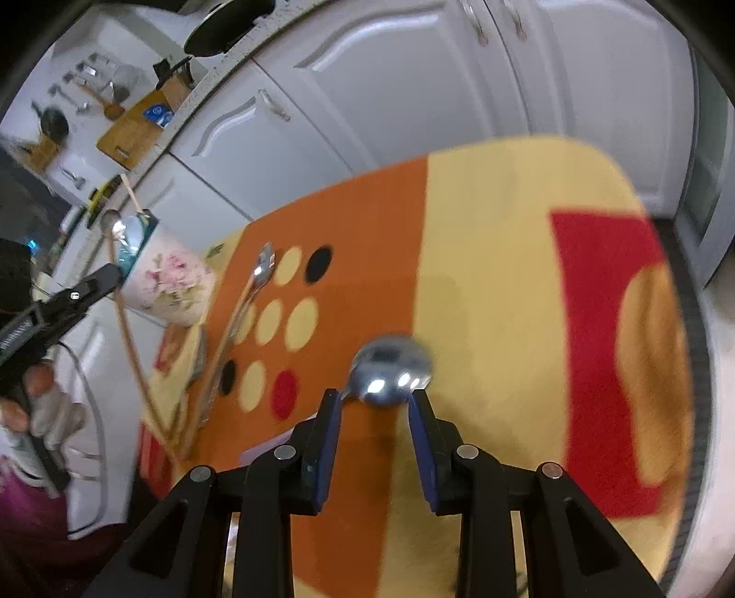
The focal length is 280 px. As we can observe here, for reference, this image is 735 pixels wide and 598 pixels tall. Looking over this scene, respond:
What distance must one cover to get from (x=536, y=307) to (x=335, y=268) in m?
0.144

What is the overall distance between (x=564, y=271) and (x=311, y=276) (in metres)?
0.179

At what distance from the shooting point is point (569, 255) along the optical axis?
0.397ft

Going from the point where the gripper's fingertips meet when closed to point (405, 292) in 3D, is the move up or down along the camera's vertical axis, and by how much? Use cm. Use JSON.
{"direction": "up", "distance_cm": 5.7}

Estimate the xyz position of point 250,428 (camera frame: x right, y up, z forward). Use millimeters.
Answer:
(-89, -76, 189)

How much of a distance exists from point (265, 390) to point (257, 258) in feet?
0.528

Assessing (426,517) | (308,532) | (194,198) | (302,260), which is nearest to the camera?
(426,517)

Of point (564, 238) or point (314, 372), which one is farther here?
point (314, 372)

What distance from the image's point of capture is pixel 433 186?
0.194 m

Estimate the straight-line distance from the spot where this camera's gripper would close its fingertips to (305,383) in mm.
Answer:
66

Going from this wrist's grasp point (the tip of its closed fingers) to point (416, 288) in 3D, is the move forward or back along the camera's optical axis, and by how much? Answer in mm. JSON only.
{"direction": "forward", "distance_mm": 35}

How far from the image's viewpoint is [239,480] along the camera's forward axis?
0.228 feet

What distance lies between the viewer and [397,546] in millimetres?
107

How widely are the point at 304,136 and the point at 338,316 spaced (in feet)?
1.925

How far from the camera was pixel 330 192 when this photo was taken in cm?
26.5

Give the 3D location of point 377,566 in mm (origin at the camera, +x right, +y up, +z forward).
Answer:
(4, -122, 106)

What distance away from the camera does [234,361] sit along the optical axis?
0.765 ft

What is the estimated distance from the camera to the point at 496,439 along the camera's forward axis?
0.109m

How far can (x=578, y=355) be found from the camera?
10.3 centimetres

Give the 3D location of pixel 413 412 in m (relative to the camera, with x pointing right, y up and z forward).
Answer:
(0.017, -0.035, 0.110)

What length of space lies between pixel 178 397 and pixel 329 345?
0.231 m

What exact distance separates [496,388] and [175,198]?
0.929 m

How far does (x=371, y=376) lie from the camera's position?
0.138 metres

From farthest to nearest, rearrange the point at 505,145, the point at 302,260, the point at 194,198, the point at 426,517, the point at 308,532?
the point at 194,198 > the point at 302,260 > the point at 505,145 > the point at 308,532 > the point at 426,517

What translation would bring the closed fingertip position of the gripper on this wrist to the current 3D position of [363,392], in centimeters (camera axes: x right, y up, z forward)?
(-0.4, 0.3, 1.1)

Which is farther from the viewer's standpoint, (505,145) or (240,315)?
(240,315)
